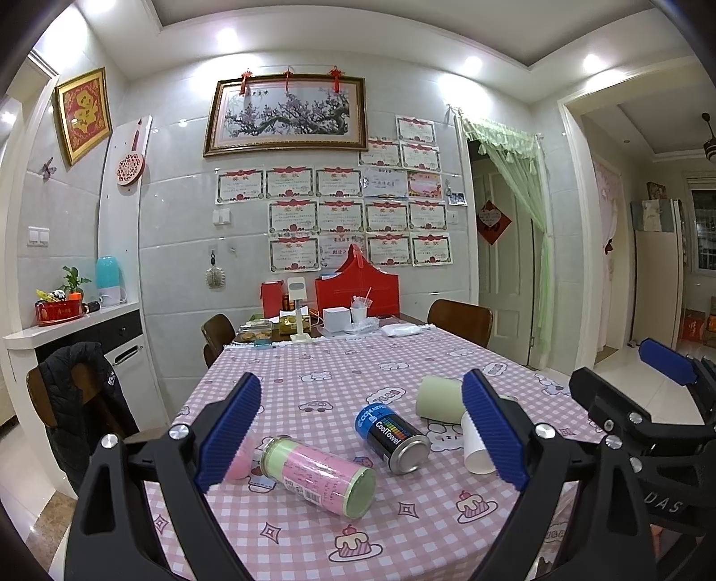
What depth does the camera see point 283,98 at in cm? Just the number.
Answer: 130
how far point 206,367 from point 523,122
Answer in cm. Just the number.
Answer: 310
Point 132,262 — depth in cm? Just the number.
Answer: 119
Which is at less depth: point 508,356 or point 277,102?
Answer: point 277,102
